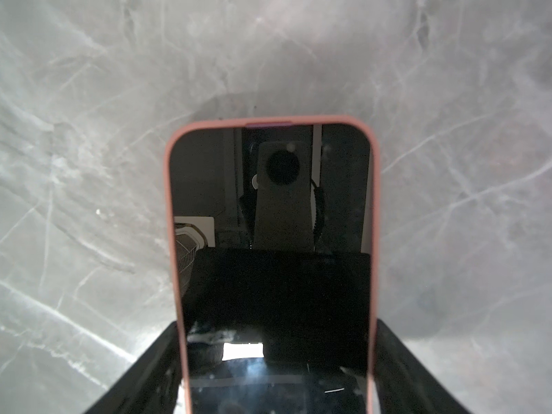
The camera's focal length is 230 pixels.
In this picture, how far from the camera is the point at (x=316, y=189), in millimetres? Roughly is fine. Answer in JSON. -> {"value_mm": 85}
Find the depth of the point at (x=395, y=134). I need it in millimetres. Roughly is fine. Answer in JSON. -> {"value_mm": 88}
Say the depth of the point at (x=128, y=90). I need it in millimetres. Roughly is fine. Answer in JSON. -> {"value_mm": 86}
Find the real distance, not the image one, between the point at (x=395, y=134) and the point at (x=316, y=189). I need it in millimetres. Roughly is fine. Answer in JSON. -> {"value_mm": 37}
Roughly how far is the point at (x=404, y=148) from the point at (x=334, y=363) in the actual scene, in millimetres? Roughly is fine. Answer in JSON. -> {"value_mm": 79}
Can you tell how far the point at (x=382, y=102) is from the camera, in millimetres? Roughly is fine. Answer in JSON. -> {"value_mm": 86}
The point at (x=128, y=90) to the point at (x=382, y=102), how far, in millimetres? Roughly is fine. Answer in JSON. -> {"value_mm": 96}
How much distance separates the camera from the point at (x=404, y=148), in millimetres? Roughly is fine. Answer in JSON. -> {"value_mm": 89}
